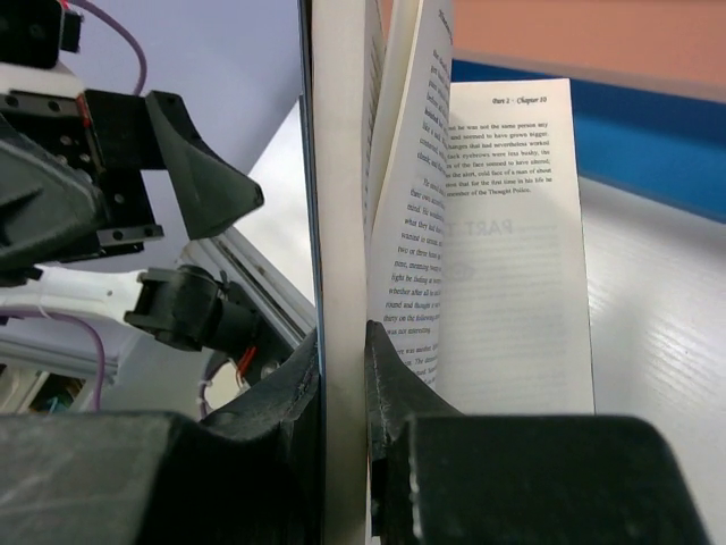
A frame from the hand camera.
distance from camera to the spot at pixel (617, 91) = 15 inches
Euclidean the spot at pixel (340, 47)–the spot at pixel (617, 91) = 15 inches
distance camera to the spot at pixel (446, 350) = 7 inches
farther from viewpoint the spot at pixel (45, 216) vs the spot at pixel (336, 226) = The spot at pixel (45, 216)
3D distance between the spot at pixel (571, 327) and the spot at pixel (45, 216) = 9 inches
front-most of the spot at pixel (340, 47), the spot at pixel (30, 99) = The spot at pixel (340, 47)
